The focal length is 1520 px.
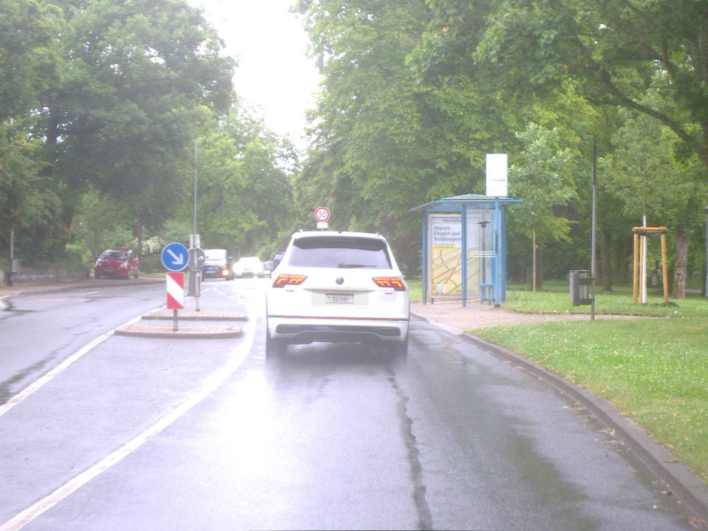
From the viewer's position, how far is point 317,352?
18120mm

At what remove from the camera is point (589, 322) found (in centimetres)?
2557

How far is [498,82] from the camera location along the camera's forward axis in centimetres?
2425

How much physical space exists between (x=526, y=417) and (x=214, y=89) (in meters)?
56.2

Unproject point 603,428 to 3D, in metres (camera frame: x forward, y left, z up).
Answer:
(12.73, -2.10, -1.36)

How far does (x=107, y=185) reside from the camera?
7702 centimetres

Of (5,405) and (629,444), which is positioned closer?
(629,444)

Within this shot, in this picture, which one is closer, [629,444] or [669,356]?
[629,444]

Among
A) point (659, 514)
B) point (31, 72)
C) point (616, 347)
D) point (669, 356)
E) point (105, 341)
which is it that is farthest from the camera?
point (31, 72)

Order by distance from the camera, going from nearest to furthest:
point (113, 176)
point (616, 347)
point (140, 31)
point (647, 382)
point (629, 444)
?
point (629, 444) < point (647, 382) < point (616, 347) < point (140, 31) < point (113, 176)

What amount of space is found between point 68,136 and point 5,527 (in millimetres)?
62984

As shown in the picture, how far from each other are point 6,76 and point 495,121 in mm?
21281

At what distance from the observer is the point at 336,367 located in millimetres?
18068

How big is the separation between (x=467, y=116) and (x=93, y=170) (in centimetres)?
3086

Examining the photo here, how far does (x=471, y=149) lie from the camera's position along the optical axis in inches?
1888

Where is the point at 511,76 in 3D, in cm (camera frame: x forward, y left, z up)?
(2453, -256, 305)

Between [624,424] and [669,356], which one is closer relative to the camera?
[624,424]

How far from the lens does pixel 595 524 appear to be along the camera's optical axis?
330 inches

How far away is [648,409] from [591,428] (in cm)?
55

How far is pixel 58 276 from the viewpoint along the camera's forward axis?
64868 millimetres

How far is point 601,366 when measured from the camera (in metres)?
16.7

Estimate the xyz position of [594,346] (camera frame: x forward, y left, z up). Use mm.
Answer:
(19815, -3151, -1053)

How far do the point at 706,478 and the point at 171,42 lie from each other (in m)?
59.4
